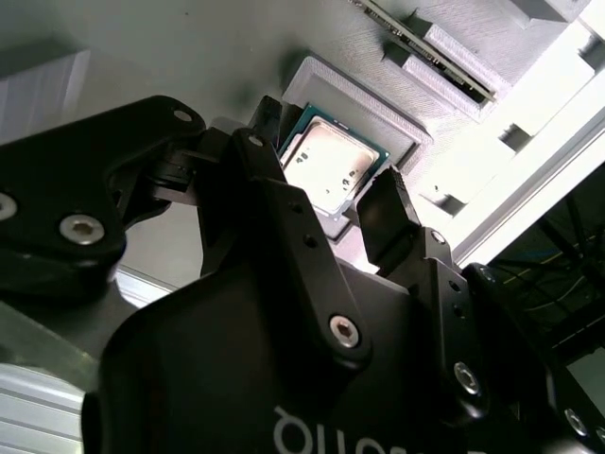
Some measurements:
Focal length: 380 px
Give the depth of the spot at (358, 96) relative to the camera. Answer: Around 5.3 in
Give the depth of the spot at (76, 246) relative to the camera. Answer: Around 2.4 in
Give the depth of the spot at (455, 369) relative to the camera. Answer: Around 3.0 in
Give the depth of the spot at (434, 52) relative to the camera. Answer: Around 4.4 in
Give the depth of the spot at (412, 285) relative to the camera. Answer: Around 4.2 in
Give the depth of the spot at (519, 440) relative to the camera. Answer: Around 3.1 in
